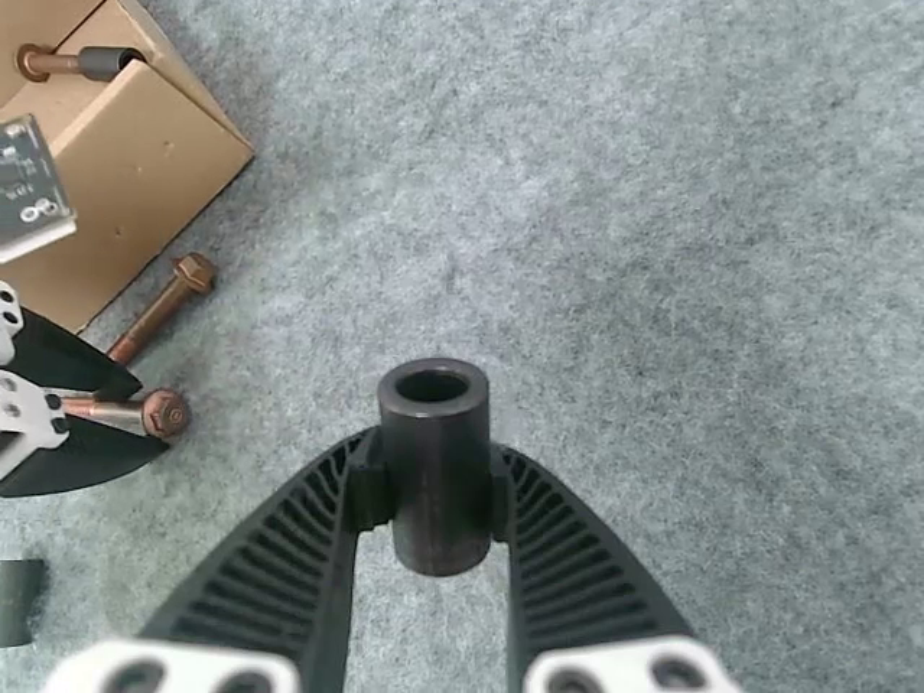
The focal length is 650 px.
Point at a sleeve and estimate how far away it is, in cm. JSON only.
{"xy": [433, 432], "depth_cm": 11.0}
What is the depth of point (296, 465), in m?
0.252
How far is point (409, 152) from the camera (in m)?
0.275
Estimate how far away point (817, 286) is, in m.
0.205
